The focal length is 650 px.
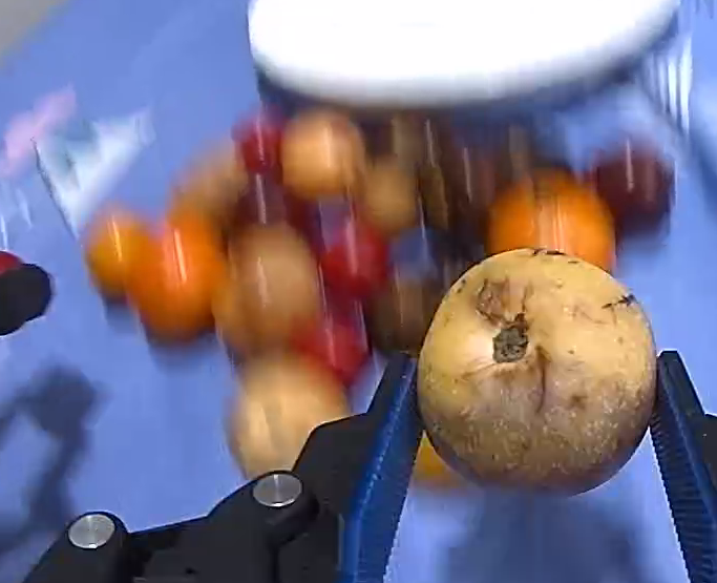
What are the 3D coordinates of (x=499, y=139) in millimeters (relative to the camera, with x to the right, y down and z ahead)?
(58, -64, 263)

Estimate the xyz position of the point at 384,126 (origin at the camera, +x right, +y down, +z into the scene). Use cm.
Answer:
(1.1, -7.5, 28.9)

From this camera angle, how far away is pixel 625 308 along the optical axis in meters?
0.108

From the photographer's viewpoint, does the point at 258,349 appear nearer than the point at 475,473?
No

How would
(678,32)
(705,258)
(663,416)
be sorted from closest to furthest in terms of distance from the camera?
(663,416) → (705,258) → (678,32)

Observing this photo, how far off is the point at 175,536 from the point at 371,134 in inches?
9.20

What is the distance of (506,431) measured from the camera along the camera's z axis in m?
0.103

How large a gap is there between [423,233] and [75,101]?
0.333 m

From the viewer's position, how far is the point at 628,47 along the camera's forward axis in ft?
0.894

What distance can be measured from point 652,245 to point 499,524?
124 millimetres

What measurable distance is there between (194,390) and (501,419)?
178mm

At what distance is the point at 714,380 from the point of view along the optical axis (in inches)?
7.53

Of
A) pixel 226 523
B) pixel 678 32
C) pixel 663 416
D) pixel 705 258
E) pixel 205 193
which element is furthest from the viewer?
pixel 678 32

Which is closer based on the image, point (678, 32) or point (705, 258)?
point (705, 258)

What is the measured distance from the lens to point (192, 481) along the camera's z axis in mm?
230

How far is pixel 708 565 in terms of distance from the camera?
0.216 feet

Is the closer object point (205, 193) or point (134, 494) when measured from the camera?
point (134, 494)

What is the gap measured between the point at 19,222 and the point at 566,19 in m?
0.356

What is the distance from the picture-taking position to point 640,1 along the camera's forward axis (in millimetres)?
309

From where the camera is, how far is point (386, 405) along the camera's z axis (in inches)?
4.11

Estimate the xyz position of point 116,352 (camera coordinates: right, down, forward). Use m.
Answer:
(-0.112, 0.029, 0.280)

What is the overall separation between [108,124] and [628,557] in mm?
392

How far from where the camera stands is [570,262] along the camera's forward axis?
11.4cm
